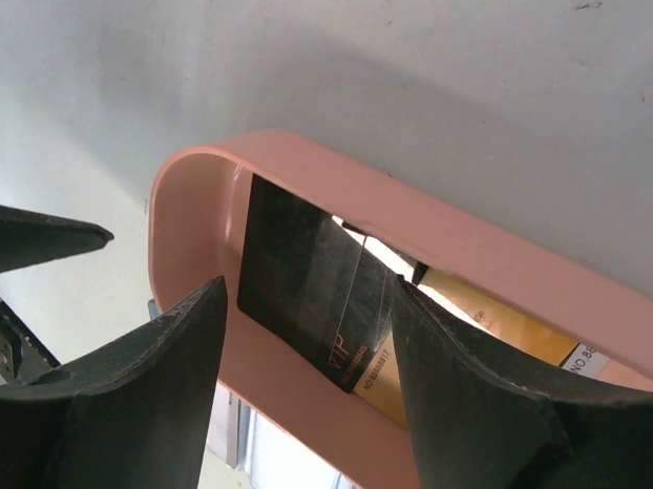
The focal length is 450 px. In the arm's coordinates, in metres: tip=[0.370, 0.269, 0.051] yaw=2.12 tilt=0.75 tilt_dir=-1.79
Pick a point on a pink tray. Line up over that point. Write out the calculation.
Pink tray: pixel (591, 307)
Going straight down, the gripper lands at: (344, 261)
Offset right in the image ~ 0.079 m
Offset up in the image ~ 0.015 m (measured parallel to the ground, though from here the point appears below the landing spot)
Image right, in the arm's axes = (cos(yaw), sin(yaw)) = (cos(2.12), sin(2.12)) = (-0.522, 0.853)
Image up, in the arm's axes = (-sin(yaw), cos(yaw)) = (-0.853, -0.522)
Move = offset right * image right + offset up * image up = 0.079 * (-0.522, 0.853) + 0.015 * (-0.853, -0.522) = (-0.054, 0.060) m
New position = tip + move = (0.370, 0.269) + (-0.054, 0.060) = (0.316, 0.329) m
Length of the move = sqrt((-0.054)**2 + 0.060**2) = 0.081 m
Lined up before the move (within 0.02 m)? 0.081 >= 0.02, so no
